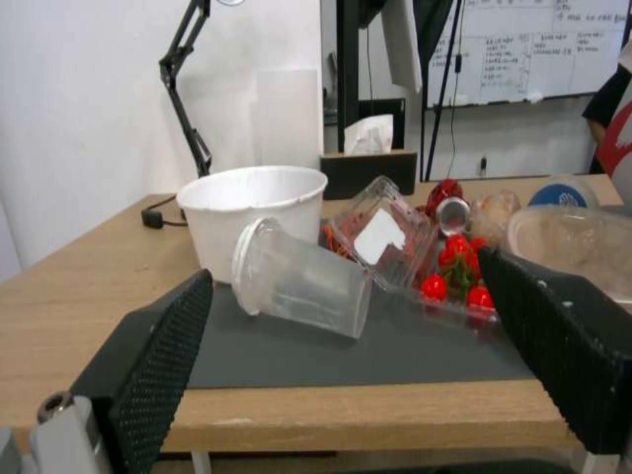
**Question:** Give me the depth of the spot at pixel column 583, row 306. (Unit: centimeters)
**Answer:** Depth: 8.0 centimeters.

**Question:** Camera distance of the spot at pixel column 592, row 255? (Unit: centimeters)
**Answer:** I'd estimate 36.2 centimeters.

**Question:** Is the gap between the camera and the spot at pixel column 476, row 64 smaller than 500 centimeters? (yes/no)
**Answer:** Yes

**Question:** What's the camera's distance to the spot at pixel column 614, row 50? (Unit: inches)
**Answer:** Close to 94.1 inches.

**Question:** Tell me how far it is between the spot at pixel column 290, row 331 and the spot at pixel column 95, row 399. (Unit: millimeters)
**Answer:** 275 millimeters

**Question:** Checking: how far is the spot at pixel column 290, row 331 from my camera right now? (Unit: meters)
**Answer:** Looks like 0.338 meters.

